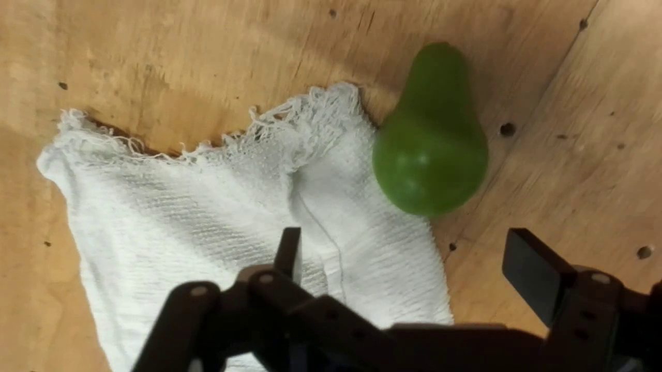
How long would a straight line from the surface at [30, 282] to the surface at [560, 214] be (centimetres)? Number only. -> 42.8
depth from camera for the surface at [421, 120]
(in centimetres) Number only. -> 19.4
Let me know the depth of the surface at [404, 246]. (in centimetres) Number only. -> 24.8
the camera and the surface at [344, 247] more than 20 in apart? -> no
